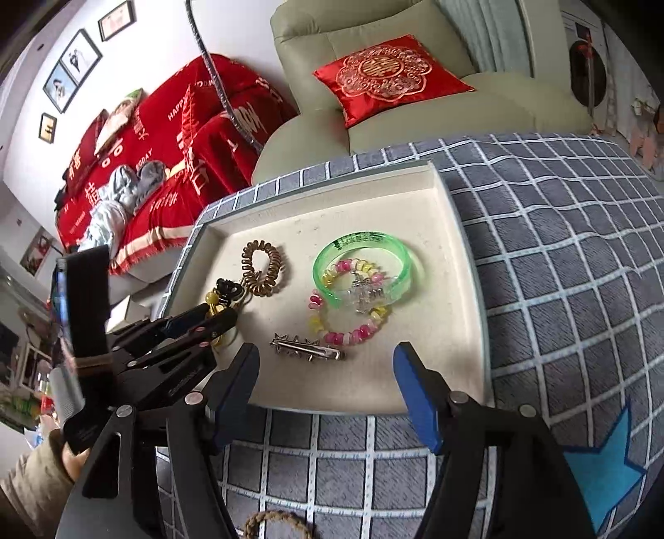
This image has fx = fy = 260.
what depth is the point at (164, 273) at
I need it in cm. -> Approximately 119 cm
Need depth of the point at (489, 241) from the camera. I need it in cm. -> Approximately 18 cm
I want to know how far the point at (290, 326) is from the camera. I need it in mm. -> Approximately 207 mm
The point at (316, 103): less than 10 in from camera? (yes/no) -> No
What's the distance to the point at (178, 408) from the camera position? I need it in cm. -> Approximately 7 cm
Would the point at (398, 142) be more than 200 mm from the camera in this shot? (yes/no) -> Yes
